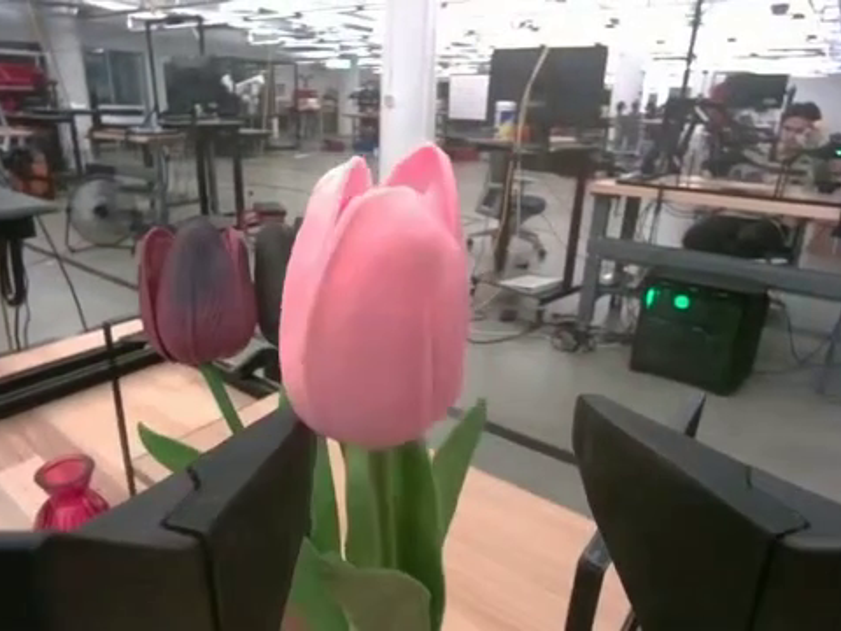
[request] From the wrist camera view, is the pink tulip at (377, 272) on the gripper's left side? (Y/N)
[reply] Y
